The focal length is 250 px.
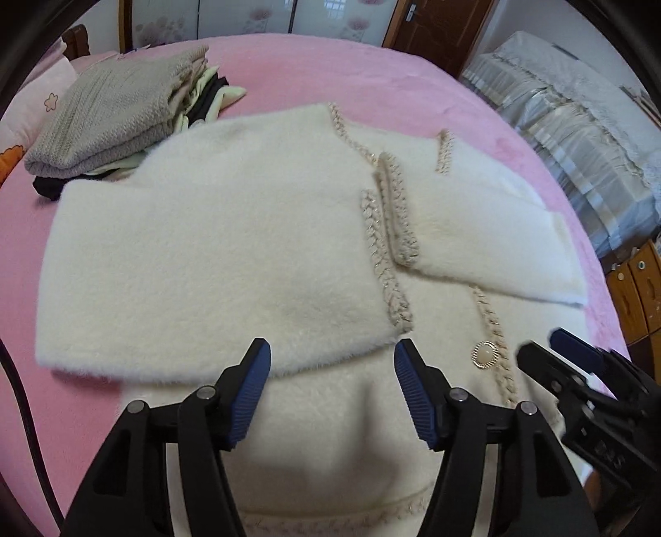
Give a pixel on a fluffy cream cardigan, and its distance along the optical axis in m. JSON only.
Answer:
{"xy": [231, 231], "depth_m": 0.173}

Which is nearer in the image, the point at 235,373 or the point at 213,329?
the point at 235,373

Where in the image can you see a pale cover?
(578, 136)

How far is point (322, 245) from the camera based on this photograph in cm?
18.3

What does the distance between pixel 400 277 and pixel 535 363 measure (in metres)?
0.117

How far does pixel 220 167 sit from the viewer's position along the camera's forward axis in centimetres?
20.2

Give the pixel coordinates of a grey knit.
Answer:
(111, 115)

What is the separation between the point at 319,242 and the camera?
18.4 centimetres

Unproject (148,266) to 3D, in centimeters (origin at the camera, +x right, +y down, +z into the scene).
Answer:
(-12.6, -1.0, 14.5)

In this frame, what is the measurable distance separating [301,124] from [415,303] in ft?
0.750

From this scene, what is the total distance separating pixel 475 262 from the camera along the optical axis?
210 mm

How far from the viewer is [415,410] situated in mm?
82

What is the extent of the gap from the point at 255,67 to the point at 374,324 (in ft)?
1.976

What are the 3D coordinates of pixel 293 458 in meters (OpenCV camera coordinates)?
(-0.020, 0.100, 0.116)

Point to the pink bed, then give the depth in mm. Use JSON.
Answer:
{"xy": [330, 74], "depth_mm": 430}

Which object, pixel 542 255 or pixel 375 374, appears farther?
pixel 542 255

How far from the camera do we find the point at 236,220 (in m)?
0.179

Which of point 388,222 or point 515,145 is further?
point 515,145

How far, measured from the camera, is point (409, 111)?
1.257 ft

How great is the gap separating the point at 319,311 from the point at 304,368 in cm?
3.7

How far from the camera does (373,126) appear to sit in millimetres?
313
